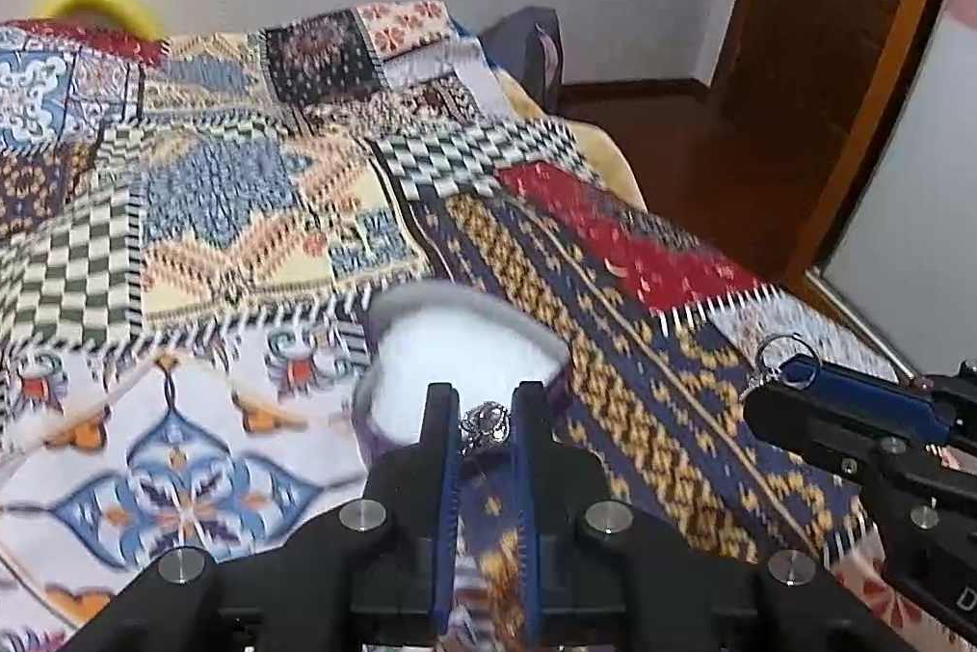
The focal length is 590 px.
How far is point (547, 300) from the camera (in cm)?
33.2
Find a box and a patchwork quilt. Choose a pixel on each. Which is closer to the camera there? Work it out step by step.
Box: pixel (459, 355), depth ≈ 27.4 cm
Patchwork quilt: pixel (179, 230), depth ≈ 33.2 cm
Compare the depths: 27.4 < 33.2
Closer to the camera: box
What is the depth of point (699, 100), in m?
2.215
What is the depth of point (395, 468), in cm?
9.3
